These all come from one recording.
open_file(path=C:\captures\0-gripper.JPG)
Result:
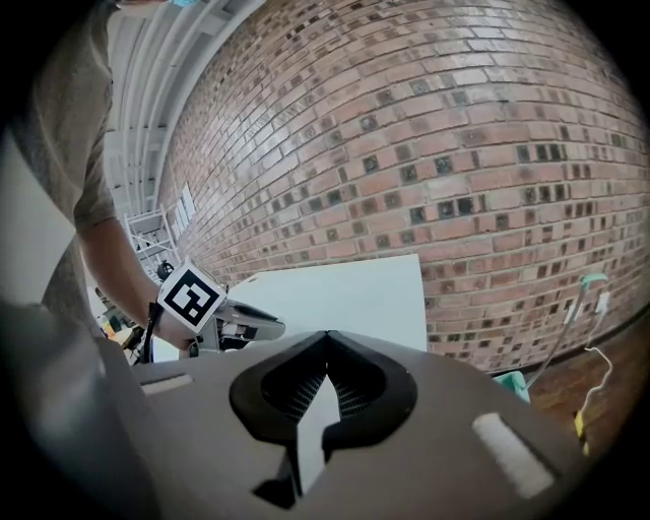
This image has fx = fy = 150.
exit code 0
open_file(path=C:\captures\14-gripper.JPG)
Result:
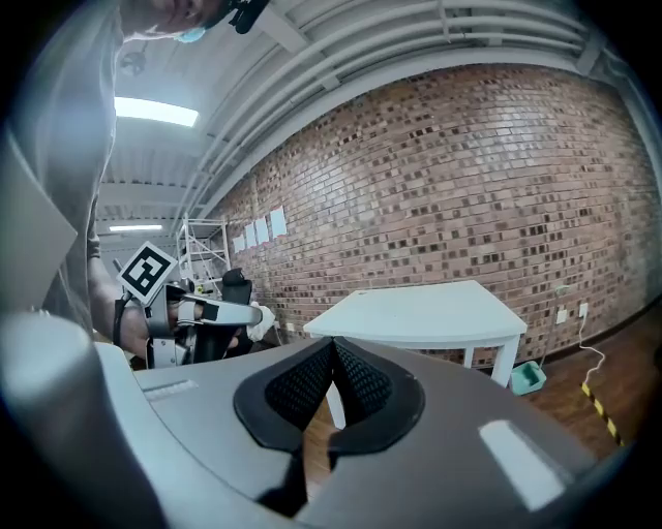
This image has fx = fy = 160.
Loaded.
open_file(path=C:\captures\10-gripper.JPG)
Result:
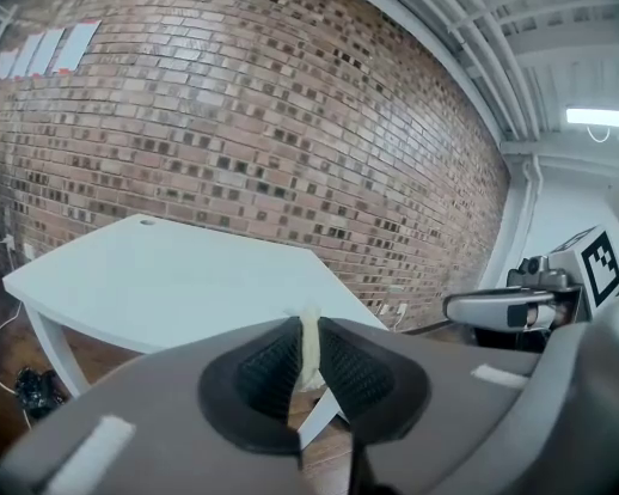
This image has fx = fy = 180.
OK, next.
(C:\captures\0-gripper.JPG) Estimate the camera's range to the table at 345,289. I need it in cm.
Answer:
36.0 cm.
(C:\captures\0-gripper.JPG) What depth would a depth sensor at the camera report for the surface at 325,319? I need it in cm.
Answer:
27.6 cm.
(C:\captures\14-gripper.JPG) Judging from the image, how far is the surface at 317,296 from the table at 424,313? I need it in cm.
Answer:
96.8 cm.
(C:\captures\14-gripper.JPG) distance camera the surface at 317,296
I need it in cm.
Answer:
136.8 cm.
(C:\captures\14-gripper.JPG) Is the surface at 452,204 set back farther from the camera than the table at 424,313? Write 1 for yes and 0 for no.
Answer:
1
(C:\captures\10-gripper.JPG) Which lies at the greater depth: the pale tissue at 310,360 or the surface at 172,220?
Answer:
The surface at 172,220.
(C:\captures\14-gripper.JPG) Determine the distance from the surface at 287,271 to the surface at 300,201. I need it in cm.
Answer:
68.7 cm.
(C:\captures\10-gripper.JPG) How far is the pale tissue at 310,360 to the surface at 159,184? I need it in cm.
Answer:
83.0 cm.
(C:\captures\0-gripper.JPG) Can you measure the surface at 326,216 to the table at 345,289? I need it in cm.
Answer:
27.8 cm.
